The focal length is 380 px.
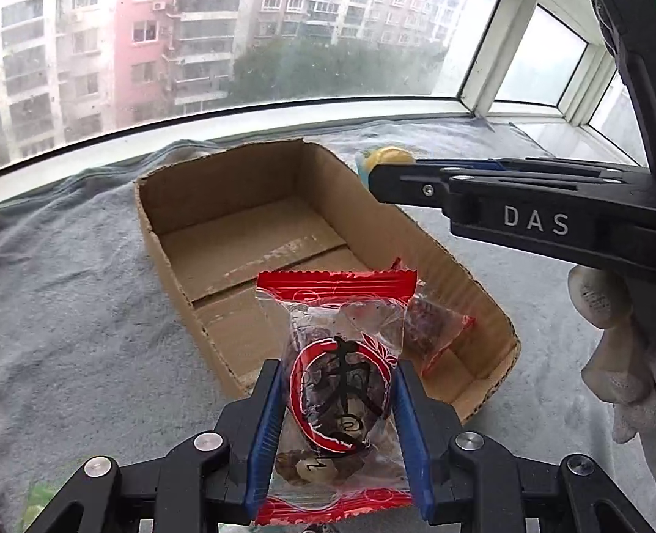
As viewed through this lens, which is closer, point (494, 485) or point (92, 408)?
point (494, 485)

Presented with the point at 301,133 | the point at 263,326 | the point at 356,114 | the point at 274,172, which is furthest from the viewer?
the point at 356,114

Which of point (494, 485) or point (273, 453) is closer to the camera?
point (494, 485)

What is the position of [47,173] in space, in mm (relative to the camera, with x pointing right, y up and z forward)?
(-288, 96, 300)

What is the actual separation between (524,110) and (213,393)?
102.7cm

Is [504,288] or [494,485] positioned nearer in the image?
[494,485]

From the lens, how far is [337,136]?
48.7cm

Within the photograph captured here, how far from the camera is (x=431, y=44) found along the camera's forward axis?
551 millimetres

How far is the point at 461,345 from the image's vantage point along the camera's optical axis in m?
0.268

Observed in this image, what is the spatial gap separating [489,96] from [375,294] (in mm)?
728

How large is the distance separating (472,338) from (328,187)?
182 mm

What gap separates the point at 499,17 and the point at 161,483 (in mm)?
808

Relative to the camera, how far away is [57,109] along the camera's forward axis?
28.7cm

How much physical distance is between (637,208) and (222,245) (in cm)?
28.5

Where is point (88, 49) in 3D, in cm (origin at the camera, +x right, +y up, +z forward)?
(-23.6, 21.4, 26.8)

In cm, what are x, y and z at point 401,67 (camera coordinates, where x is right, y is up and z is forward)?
(12.1, 33.2, 55.6)

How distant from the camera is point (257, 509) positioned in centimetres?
6.4

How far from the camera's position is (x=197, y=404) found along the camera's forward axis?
8.40 inches

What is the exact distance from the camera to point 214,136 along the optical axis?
402 mm

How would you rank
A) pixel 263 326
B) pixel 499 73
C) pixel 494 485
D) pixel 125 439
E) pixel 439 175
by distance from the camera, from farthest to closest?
1. pixel 499 73
2. pixel 263 326
3. pixel 125 439
4. pixel 439 175
5. pixel 494 485

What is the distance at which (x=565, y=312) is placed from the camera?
35.1 cm

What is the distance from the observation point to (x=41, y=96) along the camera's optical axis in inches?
10.45

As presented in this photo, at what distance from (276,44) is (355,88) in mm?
167
